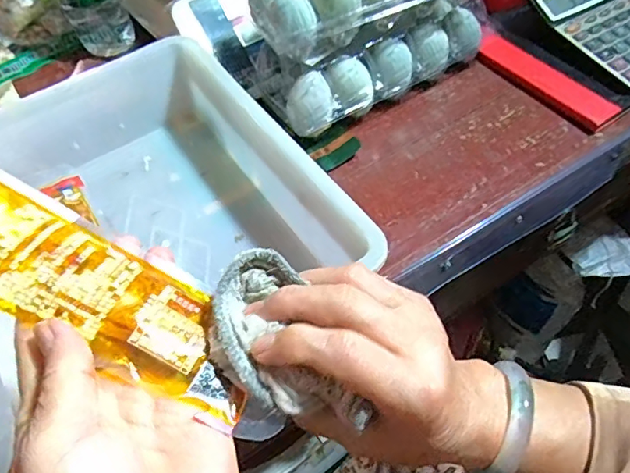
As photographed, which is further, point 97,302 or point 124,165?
point 124,165

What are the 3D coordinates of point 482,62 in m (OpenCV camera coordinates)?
(0.191, -0.196, 0.580)

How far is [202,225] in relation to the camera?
46.8cm

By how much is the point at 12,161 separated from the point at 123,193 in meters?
0.099

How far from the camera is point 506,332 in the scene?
1.166 m

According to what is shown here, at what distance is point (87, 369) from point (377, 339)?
113mm

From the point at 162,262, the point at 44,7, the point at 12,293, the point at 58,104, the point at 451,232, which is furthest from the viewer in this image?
the point at 44,7

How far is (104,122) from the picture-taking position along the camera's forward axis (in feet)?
1.719

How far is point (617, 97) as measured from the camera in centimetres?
51.0

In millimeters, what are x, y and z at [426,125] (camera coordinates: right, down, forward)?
(116, -113, 527)

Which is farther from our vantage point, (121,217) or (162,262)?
(121,217)

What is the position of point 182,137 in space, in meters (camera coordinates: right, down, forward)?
(-0.134, -0.099, 0.536)

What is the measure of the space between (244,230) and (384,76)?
0.691 feet

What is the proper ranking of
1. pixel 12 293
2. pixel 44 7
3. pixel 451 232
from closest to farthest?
pixel 12 293, pixel 451 232, pixel 44 7

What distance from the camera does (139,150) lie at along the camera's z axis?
0.535 meters

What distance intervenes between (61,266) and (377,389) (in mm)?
141

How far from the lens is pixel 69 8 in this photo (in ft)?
1.972

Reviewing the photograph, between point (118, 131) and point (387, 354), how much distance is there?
0.427 meters

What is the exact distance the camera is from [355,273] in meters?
0.231

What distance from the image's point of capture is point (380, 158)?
1.666 feet

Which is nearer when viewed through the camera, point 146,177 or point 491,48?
point 146,177

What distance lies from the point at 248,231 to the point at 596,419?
0.305 metres

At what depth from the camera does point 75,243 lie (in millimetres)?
229
